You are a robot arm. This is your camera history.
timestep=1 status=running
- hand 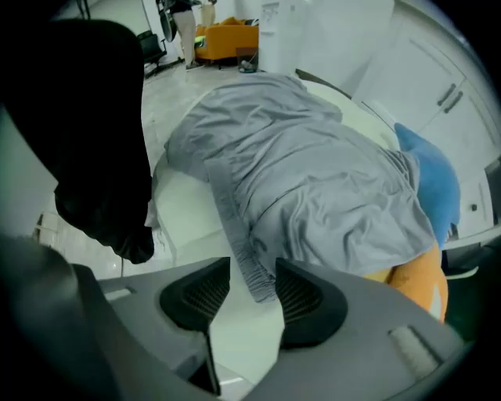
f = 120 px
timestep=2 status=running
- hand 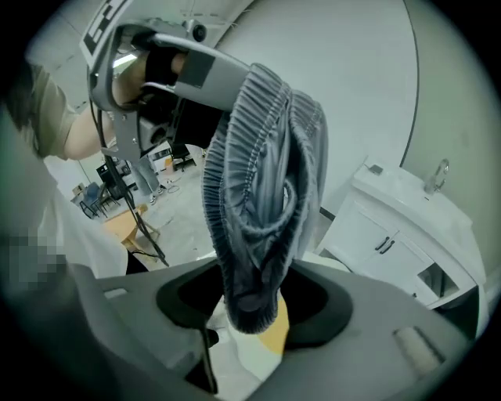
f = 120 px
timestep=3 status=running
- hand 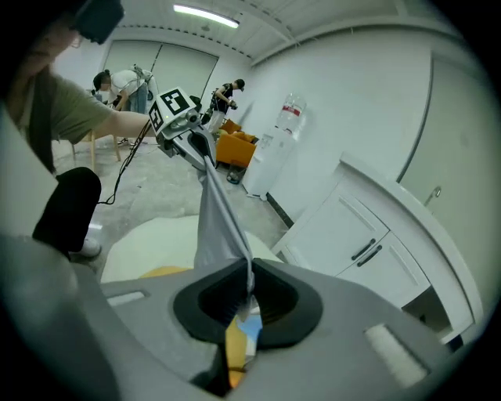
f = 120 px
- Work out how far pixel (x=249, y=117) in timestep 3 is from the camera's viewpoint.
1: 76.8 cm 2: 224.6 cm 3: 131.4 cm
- 2
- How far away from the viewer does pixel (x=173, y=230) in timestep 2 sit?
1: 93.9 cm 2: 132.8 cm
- 2
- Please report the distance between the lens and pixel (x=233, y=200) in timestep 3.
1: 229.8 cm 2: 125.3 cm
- 2
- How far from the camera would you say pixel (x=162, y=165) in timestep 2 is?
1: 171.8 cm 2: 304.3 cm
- 2
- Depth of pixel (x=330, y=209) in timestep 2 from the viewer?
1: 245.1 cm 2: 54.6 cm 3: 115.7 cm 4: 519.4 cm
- 3
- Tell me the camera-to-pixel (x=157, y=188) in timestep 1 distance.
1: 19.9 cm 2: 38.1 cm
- 1
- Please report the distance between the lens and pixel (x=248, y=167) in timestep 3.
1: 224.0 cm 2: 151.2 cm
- 2
